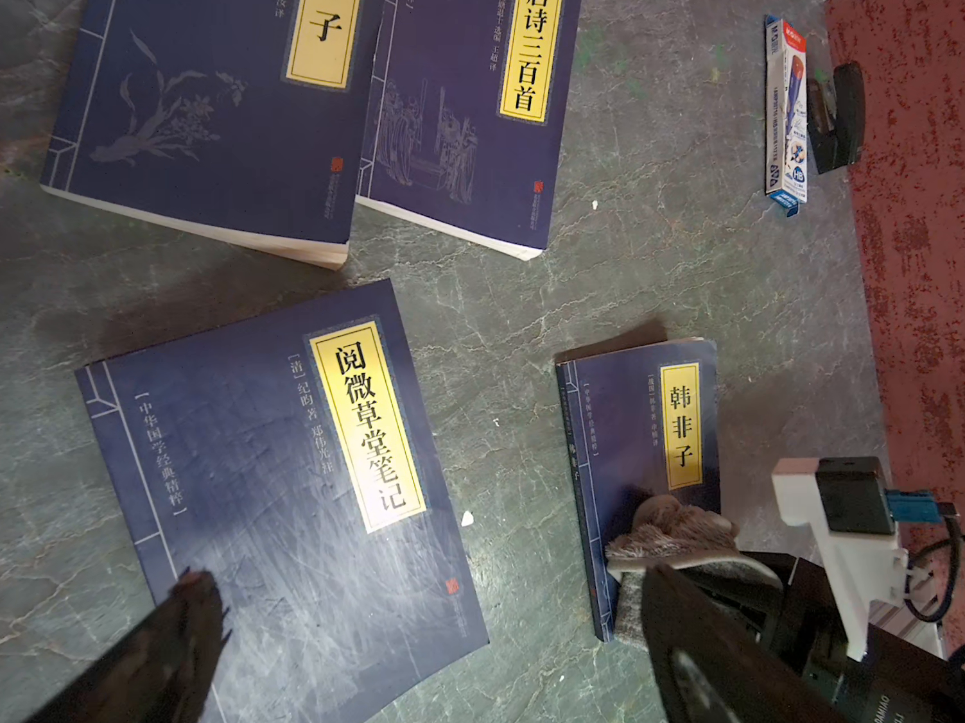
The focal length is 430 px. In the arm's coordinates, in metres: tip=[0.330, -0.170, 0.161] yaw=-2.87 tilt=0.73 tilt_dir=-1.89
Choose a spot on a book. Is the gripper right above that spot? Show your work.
Book: pixel (620, 428)
Where the gripper would land: (322, 494)
Offset right in the image ≈ 0.221 m
Offset up in the image ≈ 0.018 m
Image right, in the arm's axes = (cos(yaw), sin(yaw)) = (cos(-2.87), sin(-2.87)) = (-0.963, -0.268)
Image up, in the arm's axes = (-sin(yaw), cos(yaw)) = (0.268, -0.963)
Move = offset right × image right + offset up × image up = 0.221 × (-0.963, -0.268) + 0.018 × (0.268, -0.963) = (-0.208, -0.077) m
New position = tip + move = (0.330, -0.170) + (-0.208, -0.077) = (0.122, -0.247) m
Distance to move = √((-0.208)² + (-0.077)²) = 0.222 m
Lined up (within 0.02 m)? 0.222 ≥ 0.02, so no
